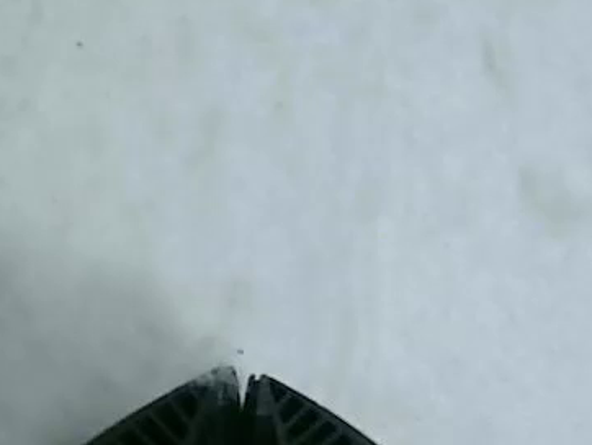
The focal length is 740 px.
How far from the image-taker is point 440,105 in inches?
6.27

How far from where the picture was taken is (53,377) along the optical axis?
0.13 meters

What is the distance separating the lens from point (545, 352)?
16.4cm

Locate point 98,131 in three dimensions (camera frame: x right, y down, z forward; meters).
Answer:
(-0.036, -0.016, 0.134)

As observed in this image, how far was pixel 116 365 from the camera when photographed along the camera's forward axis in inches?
5.19

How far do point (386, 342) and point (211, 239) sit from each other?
0.04m

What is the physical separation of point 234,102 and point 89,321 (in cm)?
5.0

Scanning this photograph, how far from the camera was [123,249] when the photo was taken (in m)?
0.13

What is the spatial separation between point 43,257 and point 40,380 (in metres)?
0.02

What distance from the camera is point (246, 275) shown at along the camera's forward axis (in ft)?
0.46

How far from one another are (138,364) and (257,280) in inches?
1.09

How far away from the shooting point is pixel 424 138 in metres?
0.16

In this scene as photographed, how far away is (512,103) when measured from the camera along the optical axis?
0.543ft

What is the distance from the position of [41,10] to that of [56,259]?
0.145ft

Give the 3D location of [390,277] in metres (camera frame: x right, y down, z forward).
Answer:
(0.019, 0.011, 0.153)

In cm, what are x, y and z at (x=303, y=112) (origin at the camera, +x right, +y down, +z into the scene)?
(0.1, -2.2, 14.8)

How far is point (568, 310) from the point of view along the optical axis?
6.59 inches

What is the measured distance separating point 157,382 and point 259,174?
4.4cm
